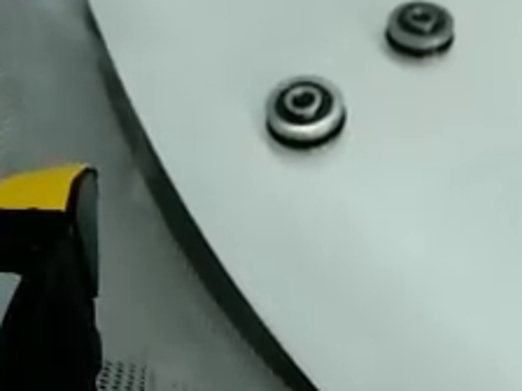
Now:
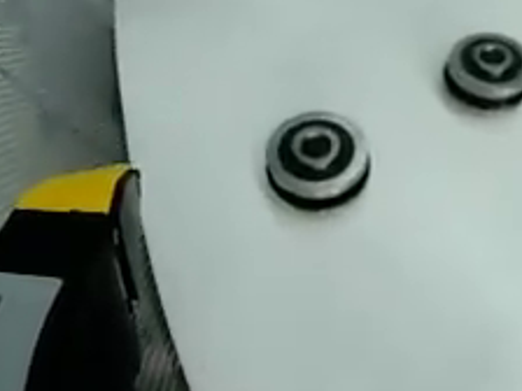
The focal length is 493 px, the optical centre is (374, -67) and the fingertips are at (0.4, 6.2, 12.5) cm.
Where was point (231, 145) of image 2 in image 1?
[232, 112]
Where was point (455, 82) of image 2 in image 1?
[394, 39]
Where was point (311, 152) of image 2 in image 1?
[300, 105]
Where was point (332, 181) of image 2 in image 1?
[319, 124]
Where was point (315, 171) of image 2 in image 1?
[305, 118]
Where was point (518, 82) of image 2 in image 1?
[444, 34]
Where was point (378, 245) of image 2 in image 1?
[364, 167]
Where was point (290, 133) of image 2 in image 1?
[282, 93]
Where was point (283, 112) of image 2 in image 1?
[273, 79]
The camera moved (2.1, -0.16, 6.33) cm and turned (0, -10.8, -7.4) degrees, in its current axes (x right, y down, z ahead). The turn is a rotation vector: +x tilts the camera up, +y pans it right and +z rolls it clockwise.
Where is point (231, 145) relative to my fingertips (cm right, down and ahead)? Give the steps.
Match in image 1: (232, 112)
Lens distortion: large, but it has little effect on this depth
Corrected for the turn = (232, 112) rotated by (0, 10.8, 7.4) degrees = (308, 92)
Shift in x = 308 - 231 = 77 px
Pixels from centre = 308 - 374 = -66 px
Depth = (focal length * move right - pixels from centre * move ahead) / shift = (493 * 2.1 - (-66) * 6.33) / 77 = (1035.3 - (-417.78)) / 77 = 1453.08 / 77 = 18.9 cm
Right of the camera: about -6.1 cm
Down from the camera: about 9.0 cm
From the fingertips = (right, down, depth) - fingertips = (-6.1, 9.0, 18.9) - (0.4, 6.2, 12.5) = (-6.5, 2.8, 6.4) cm
Is that point where the fingertips would close? no
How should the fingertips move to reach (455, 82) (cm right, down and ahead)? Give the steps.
Match in image 1: (394, 39)
Lens distortion: too large to triangulate
Depth by eye: about 22.0 cm
Right of the camera: about 3.8 cm
Down from the camera: about 7.0 cm
From the fingertips = (right, down, depth) - fingertips = (3.8, 7.0, 22.0) - (0.4, 6.2, 12.5) = (3.4, 0.8, 9.5) cm
Is that point where the fingertips would close? no
